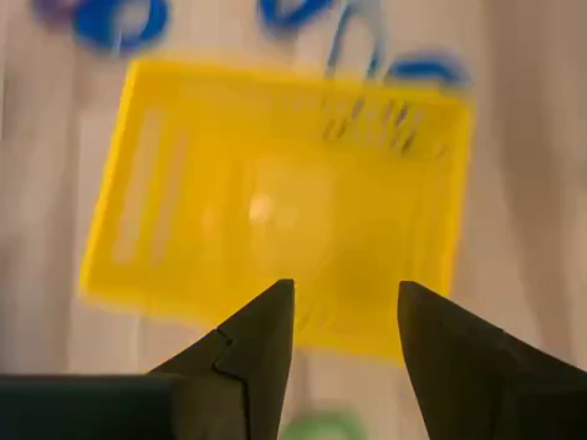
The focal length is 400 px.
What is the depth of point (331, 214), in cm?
21.3
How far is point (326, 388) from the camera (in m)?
0.212
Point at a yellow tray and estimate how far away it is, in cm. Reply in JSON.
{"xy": [281, 204], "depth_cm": 21.5}
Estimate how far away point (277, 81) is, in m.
0.173
